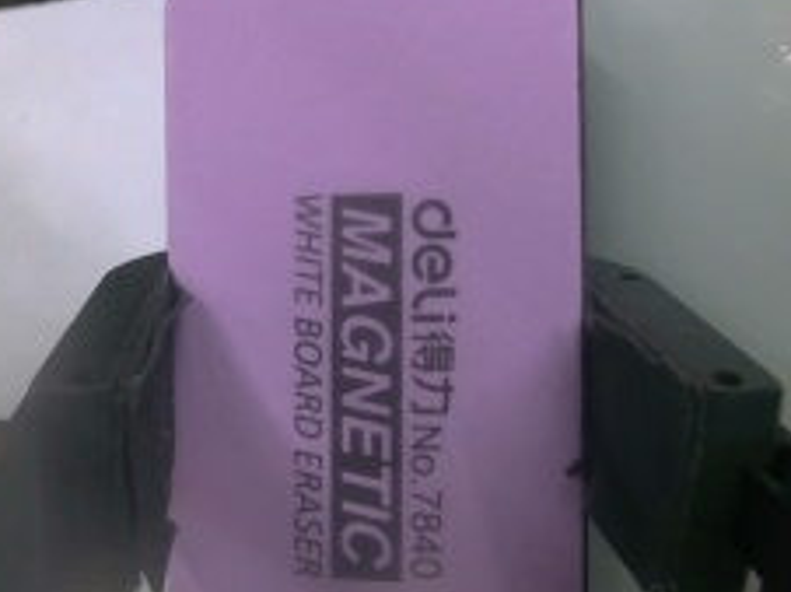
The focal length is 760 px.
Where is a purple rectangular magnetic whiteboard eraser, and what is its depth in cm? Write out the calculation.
Pixel: (376, 43)
Edges: (194, 301), (579, 301)
Apparent size = 579 − 194 = 385 px
Actual size ≈ 4.1 cm
Distance from the camera = focal length × actual size / apparent size = 760 × 4.1 / 385 = 8.1 cm
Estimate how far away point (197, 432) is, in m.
0.08
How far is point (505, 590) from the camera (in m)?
0.08
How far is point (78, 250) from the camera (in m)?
0.32
